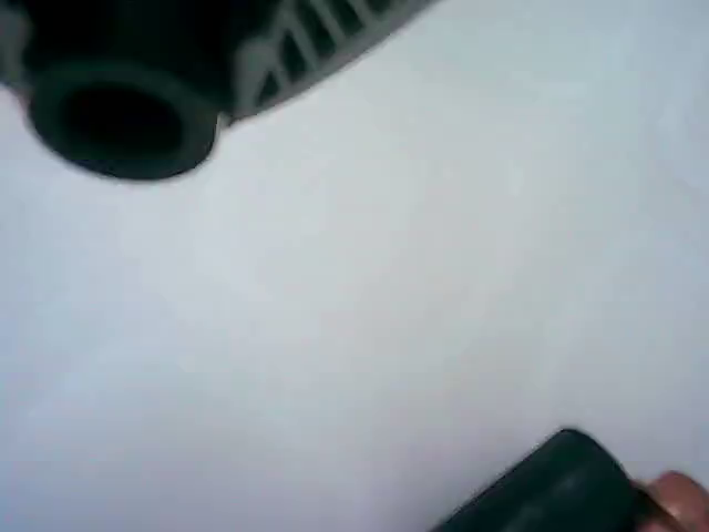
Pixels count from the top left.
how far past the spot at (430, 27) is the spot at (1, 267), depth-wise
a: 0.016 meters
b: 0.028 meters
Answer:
b
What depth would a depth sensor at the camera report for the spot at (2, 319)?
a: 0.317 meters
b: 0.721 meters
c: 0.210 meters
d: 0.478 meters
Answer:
c
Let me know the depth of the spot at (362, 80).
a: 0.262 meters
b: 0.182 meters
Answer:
b
